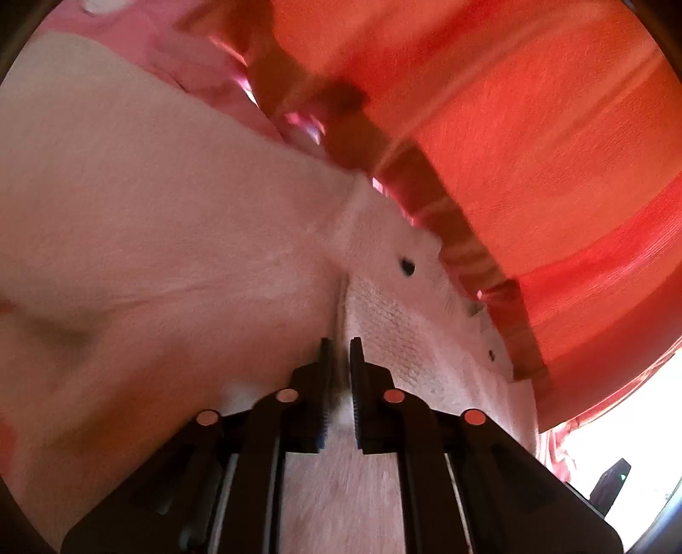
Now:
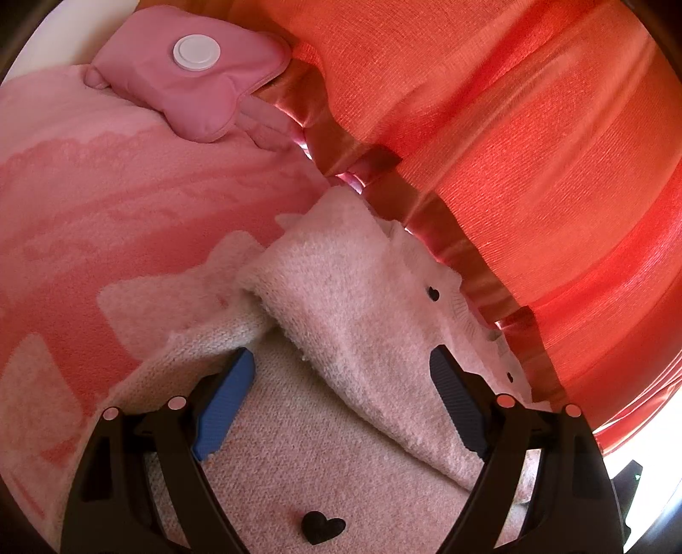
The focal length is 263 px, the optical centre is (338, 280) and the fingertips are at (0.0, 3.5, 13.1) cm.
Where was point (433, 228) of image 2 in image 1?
[408, 182]
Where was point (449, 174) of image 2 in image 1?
[432, 118]
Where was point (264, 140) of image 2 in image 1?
[193, 81]
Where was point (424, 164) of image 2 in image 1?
[400, 104]
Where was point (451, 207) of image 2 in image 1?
[431, 158]
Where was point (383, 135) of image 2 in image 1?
[346, 66]
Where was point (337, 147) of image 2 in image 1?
[285, 81]
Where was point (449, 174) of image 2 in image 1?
[432, 117]
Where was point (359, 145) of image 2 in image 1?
[314, 78]
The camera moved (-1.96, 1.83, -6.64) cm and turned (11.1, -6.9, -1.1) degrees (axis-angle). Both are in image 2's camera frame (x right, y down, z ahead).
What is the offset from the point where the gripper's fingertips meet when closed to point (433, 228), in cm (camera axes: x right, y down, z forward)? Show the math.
In image 1: (408, 182)
Lens distortion: small
Corrected for the turn = (408, 182) rotated by (-11.1, 6.9, 1.1) degrees = (440, 236)
Disparity in y = 236 - 228 = 8 px, too small to triangulate
Estimated depth ≈ 33.5 cm
Right of the camera ≈ 12.8 cm
Down from the camera ≈ -7.0 cm
From the fingertips = (right, down, depth) - fingertips = (12.8, -7.0, 33.5) - (0.0, 3.5, 13.1) = (12.8, -10.5, 20.4) cm
If I closed now, would that point be between the fingertips? no
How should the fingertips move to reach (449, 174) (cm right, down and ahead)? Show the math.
In image 1: (432, 118)
Lens distortion: too large to triangulate
Estimated depth ≈ 27.9 cm
Right of the camera ≈ 13.4 cm
Down from the camera ≈ -12.8 cm
From the fingertips = (right, down, depth) - fingertips = (13.4, -12.8, 27.9) - (0.0, 3.5, 13.1) = (13.4, -16.3, 14.8) cm
If I closed now, would that point be between the fingertips? no
